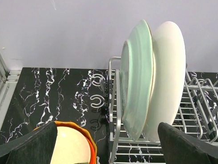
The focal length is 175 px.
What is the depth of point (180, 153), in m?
0.105
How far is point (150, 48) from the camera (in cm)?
22.9
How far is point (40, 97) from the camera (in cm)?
60.6
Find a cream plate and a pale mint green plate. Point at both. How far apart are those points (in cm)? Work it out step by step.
Cream plate: pixel (169, 76), depth ≈ 21.6 cm
Pale mint green plate: pixel (138, 81), depth ≈ 23.5 cm
Difference in the image plane ≈ 3.6 cm
Depth difference = 23.5 - 21.6 = 1.9 cm
Straight-line distance = √(difference in the image plane² + depth difference²) = √(3.6² + 1.9²) = 4.1 cm
